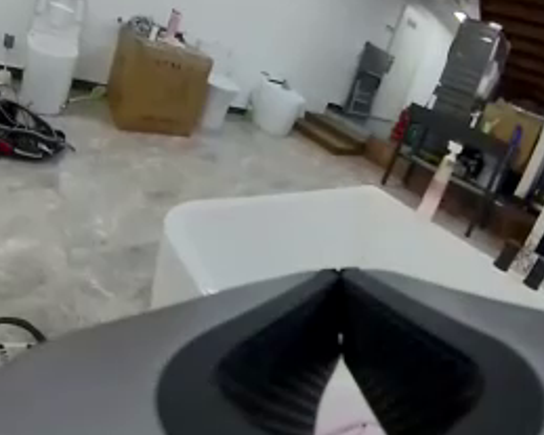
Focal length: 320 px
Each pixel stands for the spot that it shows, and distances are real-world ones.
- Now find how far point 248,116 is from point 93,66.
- That's roughly 1.67 metres.
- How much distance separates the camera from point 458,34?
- Looks like 2.59 metres.
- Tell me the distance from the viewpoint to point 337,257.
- Roughly 0.92 metres from the viewpoint.
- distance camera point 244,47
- 2.96 metres, roughly.
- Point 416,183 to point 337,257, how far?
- The distance is about 2.49 metres.
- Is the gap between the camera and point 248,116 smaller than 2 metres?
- No.
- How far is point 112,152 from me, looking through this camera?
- Its depth is about 1.83 metres.
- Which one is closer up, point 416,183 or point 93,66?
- Point 93,66 is nearer.
